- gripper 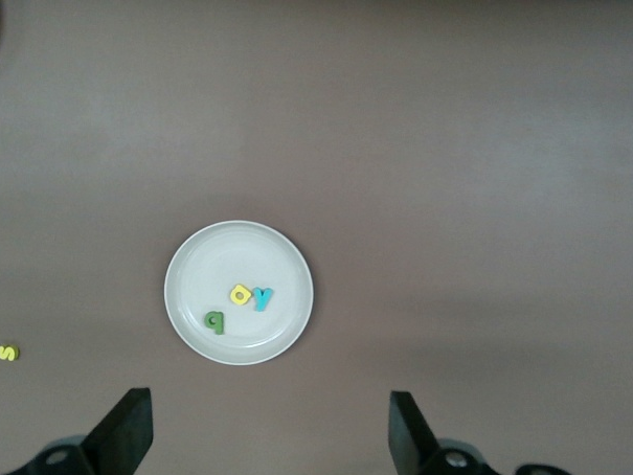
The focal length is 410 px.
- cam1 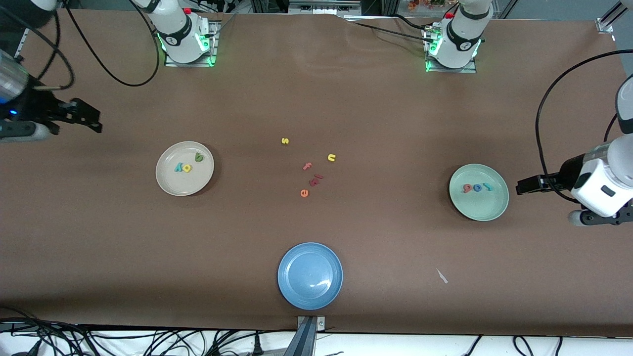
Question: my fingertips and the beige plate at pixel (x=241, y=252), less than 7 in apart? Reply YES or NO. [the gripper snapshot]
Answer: NO

